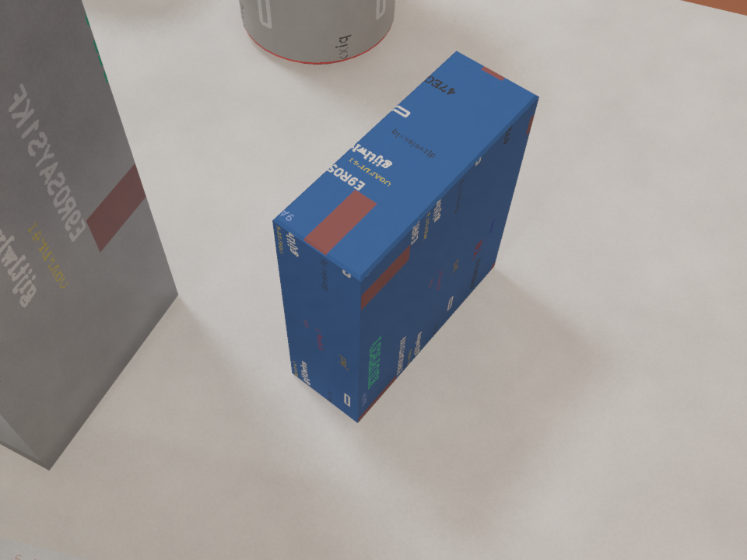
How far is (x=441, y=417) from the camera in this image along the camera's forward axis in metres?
0.270

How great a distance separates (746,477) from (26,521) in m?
0.218

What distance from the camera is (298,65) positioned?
13.89 inches

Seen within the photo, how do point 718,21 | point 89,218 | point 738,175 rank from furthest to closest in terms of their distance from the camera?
point 718,21
point 738,175
point 89,218

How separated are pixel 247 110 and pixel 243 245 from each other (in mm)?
66

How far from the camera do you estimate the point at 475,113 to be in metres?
0.224

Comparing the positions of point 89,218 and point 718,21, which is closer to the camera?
point 89,218

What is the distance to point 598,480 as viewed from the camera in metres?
0.260

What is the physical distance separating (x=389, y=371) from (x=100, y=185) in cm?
10.2

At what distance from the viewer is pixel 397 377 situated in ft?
0.905

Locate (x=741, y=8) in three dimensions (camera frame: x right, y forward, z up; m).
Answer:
(0.563, 1.293, 0.414)

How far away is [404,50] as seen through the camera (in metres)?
0.359

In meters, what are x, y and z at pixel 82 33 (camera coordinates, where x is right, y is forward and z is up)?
(-0.065, 0.190, 0.056)

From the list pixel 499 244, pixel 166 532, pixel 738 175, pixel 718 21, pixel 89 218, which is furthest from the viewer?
pixel 718 21

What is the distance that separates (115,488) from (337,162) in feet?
0.401

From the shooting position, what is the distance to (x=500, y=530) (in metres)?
0.251

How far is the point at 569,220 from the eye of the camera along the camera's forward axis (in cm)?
31.3

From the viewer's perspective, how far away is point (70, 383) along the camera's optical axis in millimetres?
247

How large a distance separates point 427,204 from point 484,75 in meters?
0.048

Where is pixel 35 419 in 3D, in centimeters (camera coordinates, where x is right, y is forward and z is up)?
(-9.5, 23.8, -3.9)

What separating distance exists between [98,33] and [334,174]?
0.654ft

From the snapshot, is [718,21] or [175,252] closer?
[175,252]
